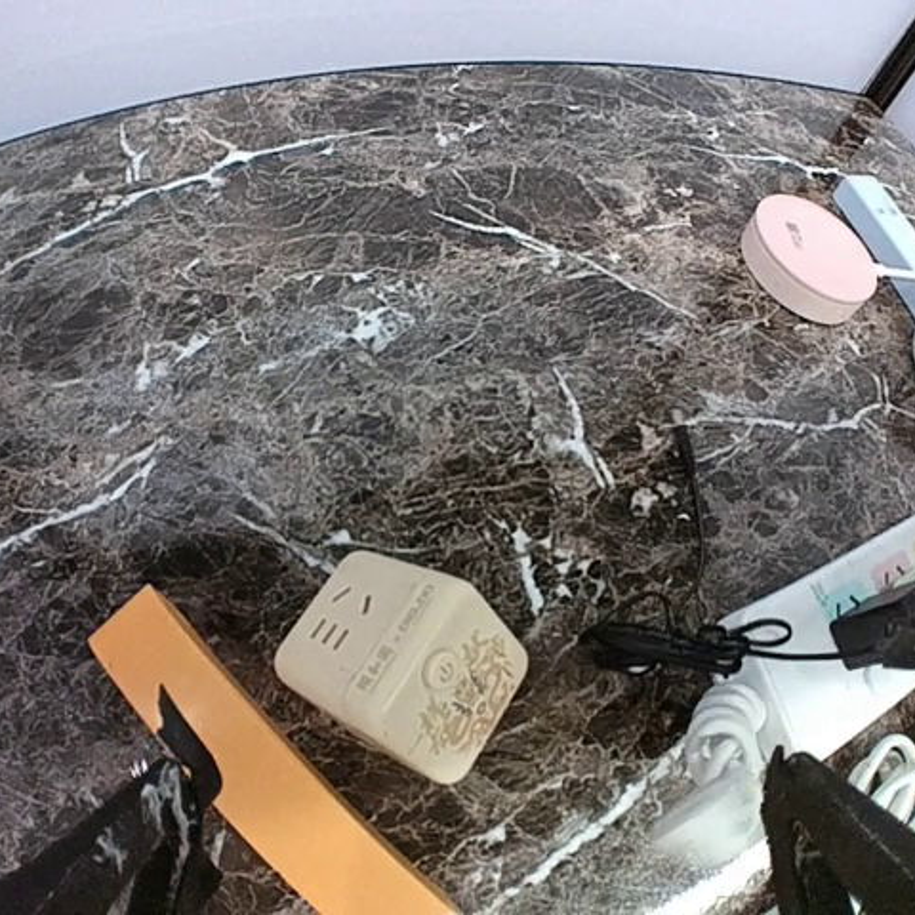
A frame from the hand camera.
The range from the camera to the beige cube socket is 7.3 inches.
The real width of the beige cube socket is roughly 2.9 inches.
